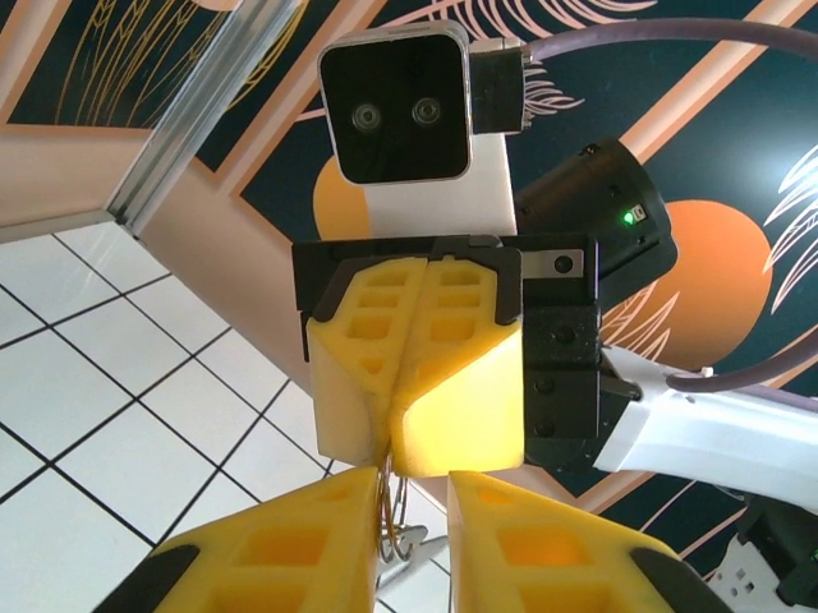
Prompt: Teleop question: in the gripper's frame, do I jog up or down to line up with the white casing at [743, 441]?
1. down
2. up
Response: 1

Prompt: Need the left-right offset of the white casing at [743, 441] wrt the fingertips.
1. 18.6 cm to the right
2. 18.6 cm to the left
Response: 1

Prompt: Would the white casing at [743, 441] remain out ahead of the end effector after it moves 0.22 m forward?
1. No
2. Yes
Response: 1

